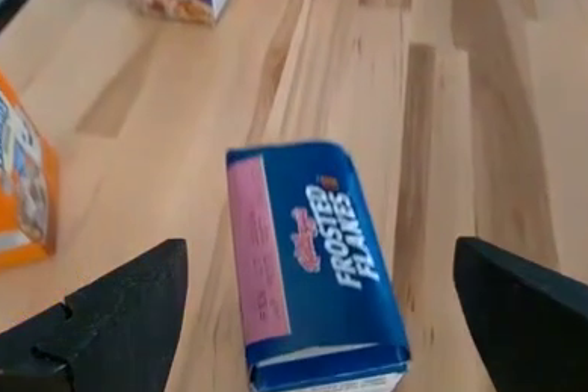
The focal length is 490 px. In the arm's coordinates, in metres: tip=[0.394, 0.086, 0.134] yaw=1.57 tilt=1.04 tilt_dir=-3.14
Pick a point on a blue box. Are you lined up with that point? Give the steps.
Blue box: at (307, 285)
Where the gripper would land, going straight down: (322, 292)
Error right in the image ≈ -0.004 m
Error up in the image ≈ 0.002 m
Image right, in the arm's axes = (cos(yaw), sin(yaw)) = (cos(1.57), sin(1.57)) = (0.001, 1.000)
Image up, in the arm's axes = (-sin(yaw), cos(yaw)) = (-1.000, 0.001)
Move = error right * image right + error up * image up = -0.004 * (0.001, 1.000) + 0.002 * (-1.000, 0.001) = (-0.002, -0.004) m
Goal = tip + move = (0.394, 0.086) + (-0.002, -0.004) = (0.392, 0.082) m
Distance to move = sqrt((-0.002)^2 + (-0.004)^2) = 0.004 m
Lined up (within 0.02 m)? 0.004 < 0.02, so yes
